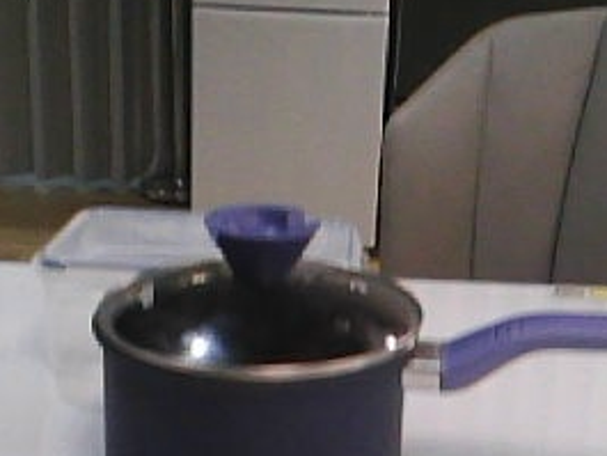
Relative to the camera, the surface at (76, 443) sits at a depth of 0.64 m.
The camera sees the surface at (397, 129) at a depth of 1.61 m.
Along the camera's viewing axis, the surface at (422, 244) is 1.63 m out.
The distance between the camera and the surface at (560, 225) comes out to 1.65 m.
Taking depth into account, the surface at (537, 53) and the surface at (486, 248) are 0.29 m apart.
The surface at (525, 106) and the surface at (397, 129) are 0.19 m apart.
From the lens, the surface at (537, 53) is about 1.65 m away.
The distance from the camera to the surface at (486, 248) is 1.67 m.
